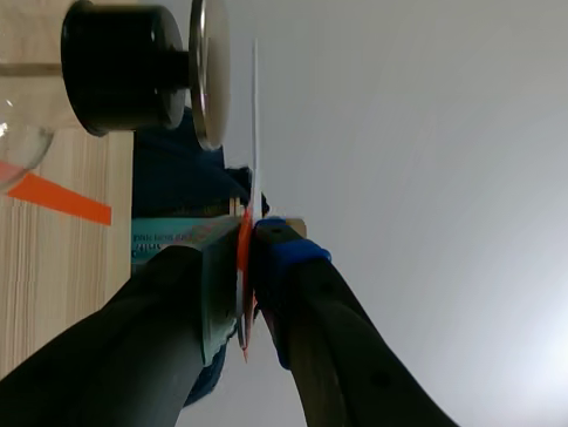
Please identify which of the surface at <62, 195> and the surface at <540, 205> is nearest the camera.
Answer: surface at <62, 195>
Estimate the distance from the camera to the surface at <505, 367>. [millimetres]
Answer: 1489
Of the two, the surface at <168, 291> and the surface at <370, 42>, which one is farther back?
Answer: surface at <370, 42>
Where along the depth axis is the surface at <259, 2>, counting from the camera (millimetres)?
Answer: 896
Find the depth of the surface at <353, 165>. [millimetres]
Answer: 1086
